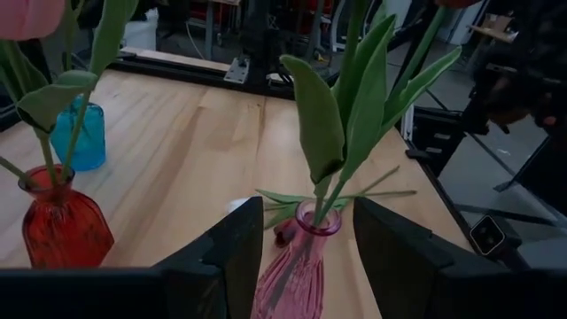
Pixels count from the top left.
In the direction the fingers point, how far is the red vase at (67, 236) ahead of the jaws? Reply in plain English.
Depth-wise, along the approach, the red vase at (67, 236) lies in front of the fingers by 5.0 inches.
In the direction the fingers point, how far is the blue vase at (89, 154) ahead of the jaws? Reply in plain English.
Depth-wise, along the approach, the blue vase at (89, 154) lies in front of the fingers by 11.0 inches.
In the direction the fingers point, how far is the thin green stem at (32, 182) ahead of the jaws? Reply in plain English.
Depth-wise, along the approach, the thin green stem at (32, 182) lies in front of the fingers by 4.6 inches.
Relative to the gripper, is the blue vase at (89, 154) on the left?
Yes
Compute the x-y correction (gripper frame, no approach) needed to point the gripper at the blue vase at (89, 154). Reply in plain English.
The in-plane displacement from the gripper axis to the blue vase at (89, 154) amounts to 11.2 inches left and 2.8 inches down.
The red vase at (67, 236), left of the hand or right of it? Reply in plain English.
Relative to my fingers, the red vase at (67, 236) is on my left.
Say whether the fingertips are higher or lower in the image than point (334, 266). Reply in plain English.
The fingertips are higher in the image.
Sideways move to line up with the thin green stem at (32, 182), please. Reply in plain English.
Laterally, the thin green stem at (32, 182) lies away from the gripper tips by 8.6 inches left.
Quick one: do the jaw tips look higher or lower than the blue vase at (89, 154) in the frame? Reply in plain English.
In the frame, the jaw tips appear lower than the blue vase at (89, 154).
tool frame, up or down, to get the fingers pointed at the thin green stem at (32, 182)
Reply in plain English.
In the gripper frame, the vertical direction toward the thin green stem at (32, 182) is down.
